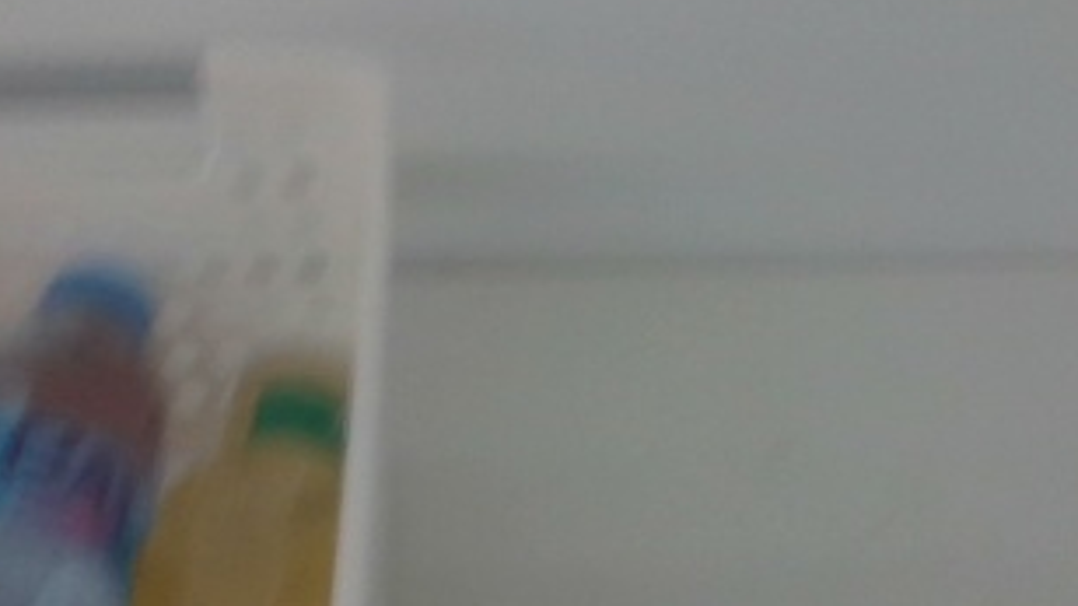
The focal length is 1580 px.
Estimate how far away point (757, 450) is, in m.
0.546
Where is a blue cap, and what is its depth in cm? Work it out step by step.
Pixel: (99, 285)
Opposite edges: (55, 278), (152, 310)
Size in the image = sqrt((152 - 55)**2 + (310 - 278)**2) = 102 px
Physical size ~ 2.9 cm
Distance from the camera = focal length * physical size / size in the image = 1580 * 2.9 / 102 = 44.9 cm
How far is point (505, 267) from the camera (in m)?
0.637
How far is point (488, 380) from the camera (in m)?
0.579
